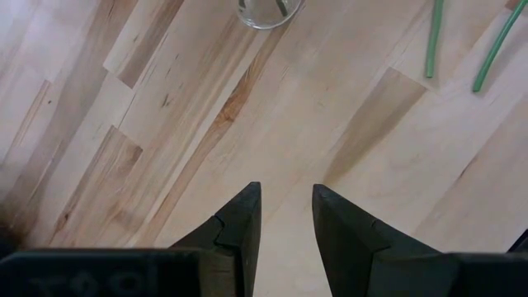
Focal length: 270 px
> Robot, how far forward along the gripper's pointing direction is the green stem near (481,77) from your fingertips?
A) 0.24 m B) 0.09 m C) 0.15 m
B
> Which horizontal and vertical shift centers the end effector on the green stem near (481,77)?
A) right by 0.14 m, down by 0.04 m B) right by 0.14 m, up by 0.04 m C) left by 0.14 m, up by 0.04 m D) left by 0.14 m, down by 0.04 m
B
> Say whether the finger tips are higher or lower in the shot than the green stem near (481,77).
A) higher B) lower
B
